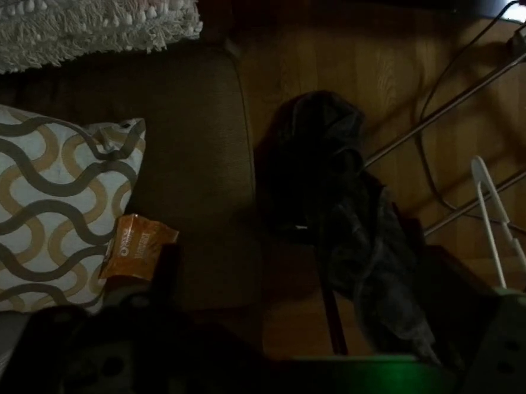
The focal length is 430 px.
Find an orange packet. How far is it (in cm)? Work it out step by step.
Position in the image: (139, 245)
Edge pixels: (132, 276), (150, 220)
Span in pixels = sqrt((150 - 132)^2 + (276 - 220)^2) = 59 px
True span ≈ 12.3 cm
Depth = focal length * true span / span in pixels = 430 * 12.3 / 59 = 89.6 cm
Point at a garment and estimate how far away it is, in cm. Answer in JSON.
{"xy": [362, 236], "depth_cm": 61.3}
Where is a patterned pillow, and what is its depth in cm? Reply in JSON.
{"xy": [11, 196], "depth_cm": 73.7}
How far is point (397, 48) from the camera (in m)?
1.149
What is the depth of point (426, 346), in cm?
61.0
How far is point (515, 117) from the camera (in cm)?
115.8
